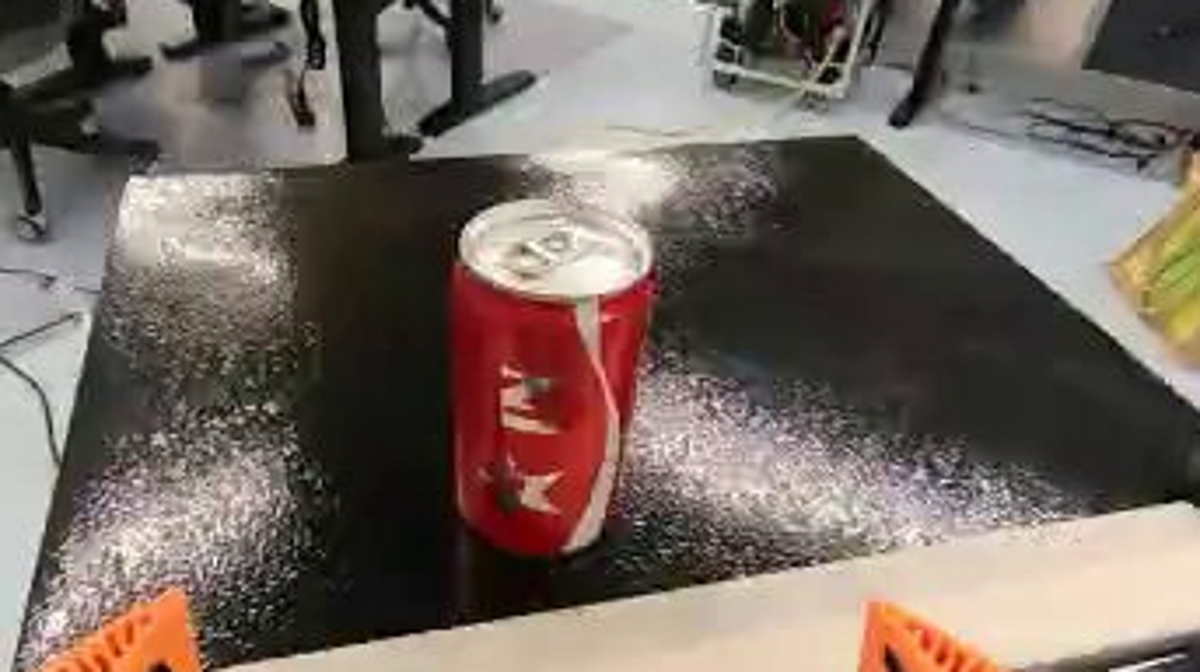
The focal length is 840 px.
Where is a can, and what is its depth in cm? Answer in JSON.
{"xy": [554, 383], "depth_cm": 24.1}
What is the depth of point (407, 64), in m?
2.86
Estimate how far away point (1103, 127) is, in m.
2.78
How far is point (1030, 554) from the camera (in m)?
0.29
